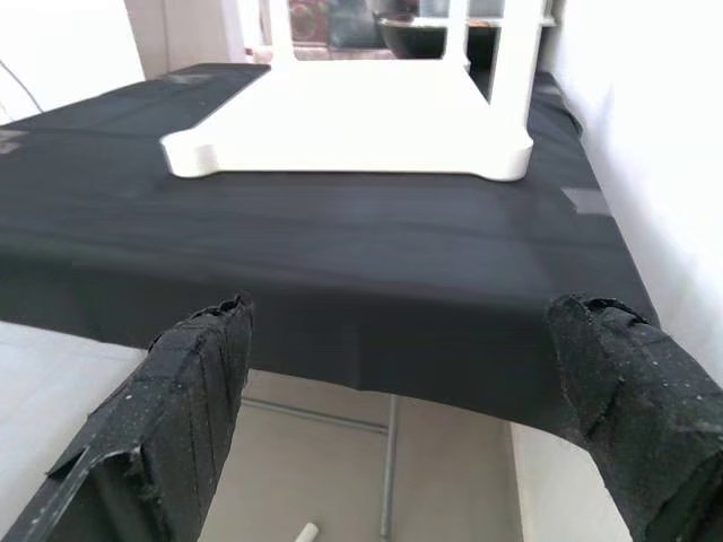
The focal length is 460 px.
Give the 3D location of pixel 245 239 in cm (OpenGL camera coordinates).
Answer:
(-9.6, 2.1, -37.6)

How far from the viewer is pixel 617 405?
0.248 feet

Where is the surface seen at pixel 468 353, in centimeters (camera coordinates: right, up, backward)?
(7.1, -5.9, -30.4)

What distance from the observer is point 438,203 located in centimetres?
42.4

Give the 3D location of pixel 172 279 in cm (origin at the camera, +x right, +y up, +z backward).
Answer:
(-14.9, -1.1, -35.6)

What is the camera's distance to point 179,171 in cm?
48.8

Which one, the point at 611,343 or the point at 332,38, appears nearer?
the point at 611,343

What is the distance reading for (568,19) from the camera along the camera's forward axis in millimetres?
776

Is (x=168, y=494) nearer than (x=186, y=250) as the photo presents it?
Yes

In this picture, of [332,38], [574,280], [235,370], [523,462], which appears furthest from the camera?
[332,38]

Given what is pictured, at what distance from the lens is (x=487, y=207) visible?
414mm

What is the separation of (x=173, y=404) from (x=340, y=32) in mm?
1437

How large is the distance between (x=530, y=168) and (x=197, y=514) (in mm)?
487

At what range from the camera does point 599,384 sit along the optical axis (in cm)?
8.1

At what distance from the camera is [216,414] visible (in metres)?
0.081

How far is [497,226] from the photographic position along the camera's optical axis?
38.2 centimetres

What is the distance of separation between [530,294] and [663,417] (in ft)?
0.809

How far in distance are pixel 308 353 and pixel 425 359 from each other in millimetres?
90

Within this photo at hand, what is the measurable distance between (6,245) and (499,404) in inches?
16.67

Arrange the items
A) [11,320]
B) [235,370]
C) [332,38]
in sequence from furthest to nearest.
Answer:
1. [332,38]
2. [11,320]
3. [235,370]

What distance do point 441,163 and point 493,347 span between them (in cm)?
24.8

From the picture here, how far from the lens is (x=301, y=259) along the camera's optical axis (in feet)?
1.143

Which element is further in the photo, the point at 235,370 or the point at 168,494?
the point at 235,370
